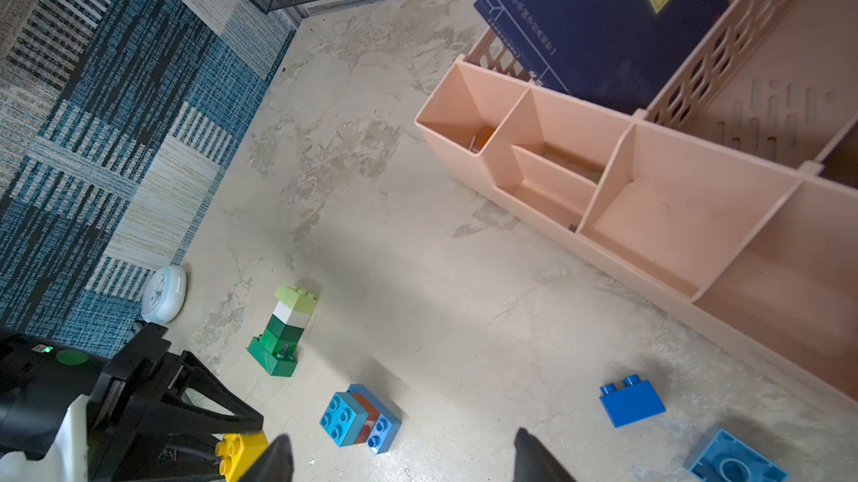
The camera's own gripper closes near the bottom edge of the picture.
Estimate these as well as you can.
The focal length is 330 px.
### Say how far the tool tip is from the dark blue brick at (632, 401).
~19.4 centimetres

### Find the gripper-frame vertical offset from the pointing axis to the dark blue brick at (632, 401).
down 7.7 centimetres

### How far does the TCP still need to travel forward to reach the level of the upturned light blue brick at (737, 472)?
~6.3 centimetres

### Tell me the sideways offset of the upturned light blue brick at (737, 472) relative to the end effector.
right 19.7 centimetres

